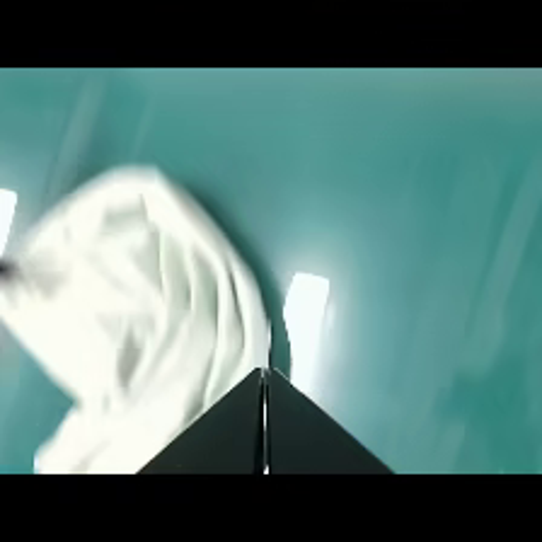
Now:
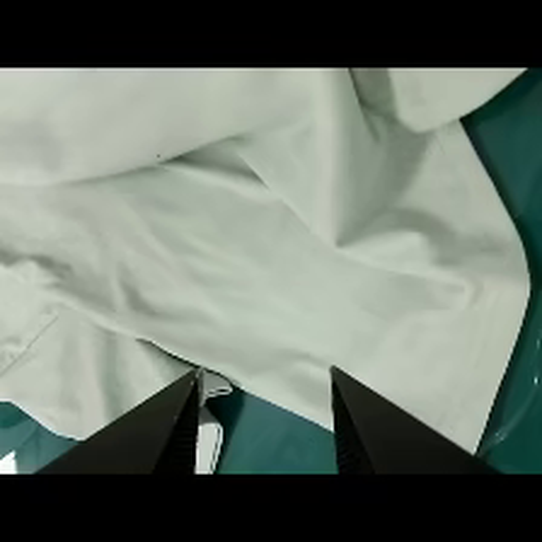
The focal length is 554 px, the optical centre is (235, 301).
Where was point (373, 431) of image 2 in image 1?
on the gripper
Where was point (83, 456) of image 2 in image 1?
on the gripper
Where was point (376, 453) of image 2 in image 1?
on the gripper
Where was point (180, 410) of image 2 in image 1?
on the gripper
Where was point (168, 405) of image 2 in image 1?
on the gripper
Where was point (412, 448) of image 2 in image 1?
on the gripper
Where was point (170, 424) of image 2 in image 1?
on the gripper
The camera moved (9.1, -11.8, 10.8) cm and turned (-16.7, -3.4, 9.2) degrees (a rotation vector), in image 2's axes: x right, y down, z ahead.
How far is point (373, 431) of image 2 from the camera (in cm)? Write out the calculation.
Match in image 1: it moves with the camera, so can't triangulate
Depth by eye ~ 12.1 cm
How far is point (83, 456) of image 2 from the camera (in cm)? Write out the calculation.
Match in image 1: it moves with the camera, so can't triangulate
Depth by eye ~ 11.1 cm
